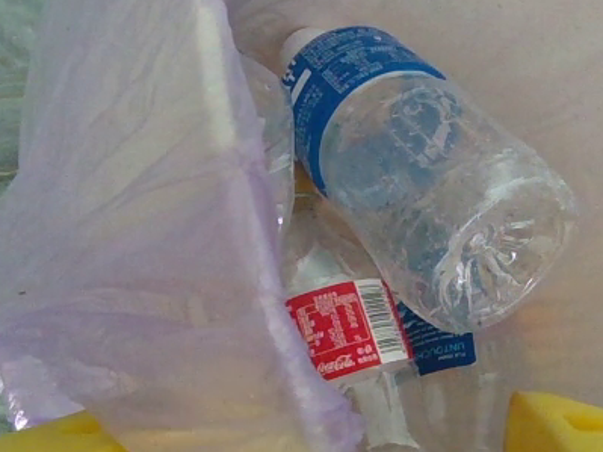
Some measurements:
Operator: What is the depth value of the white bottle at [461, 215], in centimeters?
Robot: ~16.5 cm
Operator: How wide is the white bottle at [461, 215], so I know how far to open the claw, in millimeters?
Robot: ~55 mm
